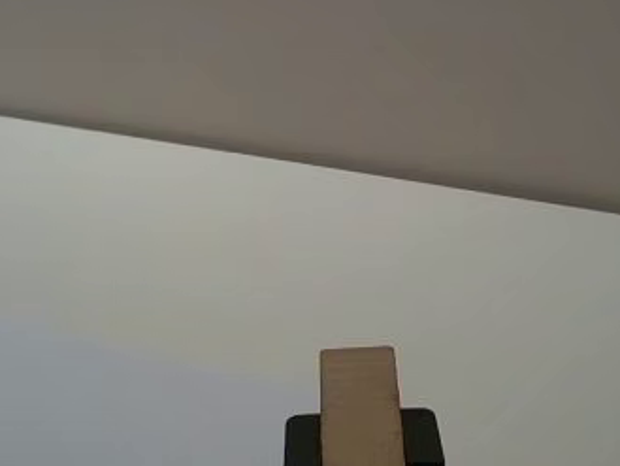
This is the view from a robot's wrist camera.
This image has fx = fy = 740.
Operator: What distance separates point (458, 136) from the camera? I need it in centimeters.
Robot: 43.5
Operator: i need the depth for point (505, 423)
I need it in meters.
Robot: 0.301
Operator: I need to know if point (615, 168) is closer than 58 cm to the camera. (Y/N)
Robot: Y.
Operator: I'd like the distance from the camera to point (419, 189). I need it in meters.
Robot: 0.441
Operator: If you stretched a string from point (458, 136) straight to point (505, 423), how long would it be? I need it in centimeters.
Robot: 19.1
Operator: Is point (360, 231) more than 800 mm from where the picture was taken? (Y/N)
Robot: N.
